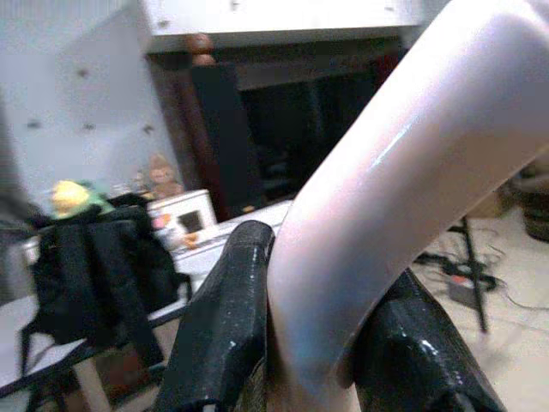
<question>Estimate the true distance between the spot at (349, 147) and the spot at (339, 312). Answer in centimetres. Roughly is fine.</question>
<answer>It's about 3 centimetres.</answer>
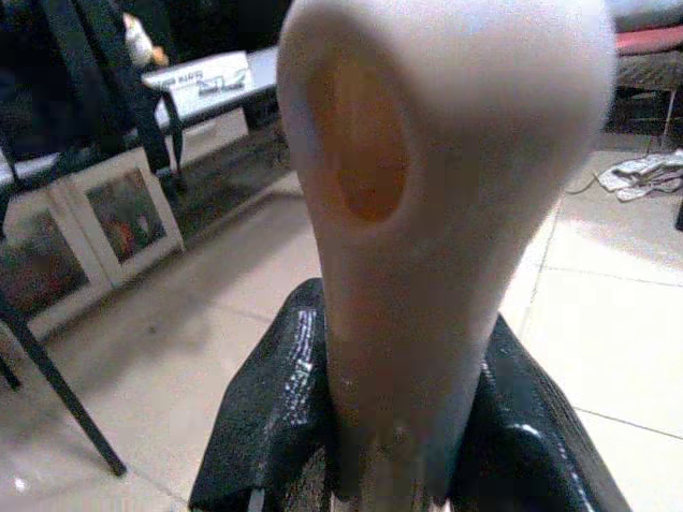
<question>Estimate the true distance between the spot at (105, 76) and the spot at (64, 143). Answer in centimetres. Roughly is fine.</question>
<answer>It's about 13 centimetres.</answer>
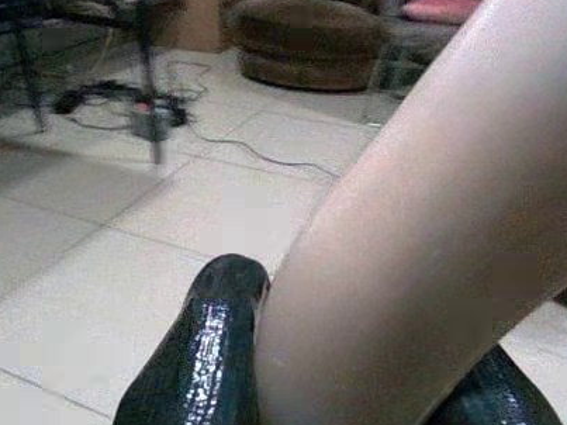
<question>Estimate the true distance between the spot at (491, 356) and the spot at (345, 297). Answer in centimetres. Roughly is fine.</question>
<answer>It's about 2 centimetres.</answer>
